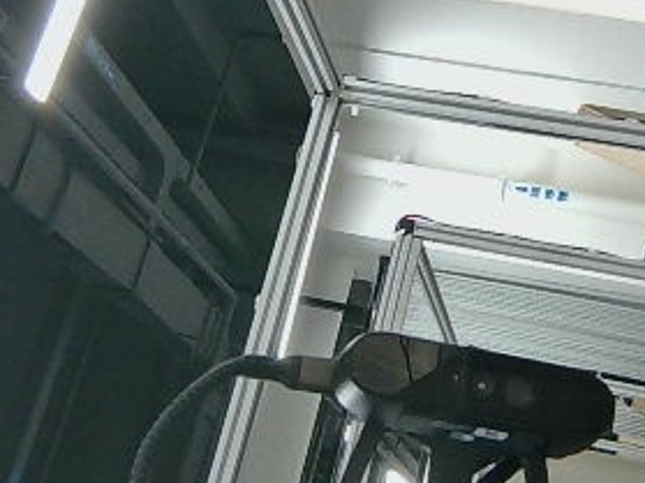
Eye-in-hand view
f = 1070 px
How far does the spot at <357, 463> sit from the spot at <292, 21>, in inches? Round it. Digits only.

38

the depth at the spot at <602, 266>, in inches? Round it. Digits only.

79

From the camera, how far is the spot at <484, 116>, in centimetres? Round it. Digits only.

146

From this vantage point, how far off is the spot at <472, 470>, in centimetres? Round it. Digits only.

41

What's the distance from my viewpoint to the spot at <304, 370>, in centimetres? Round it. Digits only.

41

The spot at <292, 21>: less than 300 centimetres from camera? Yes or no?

Yes

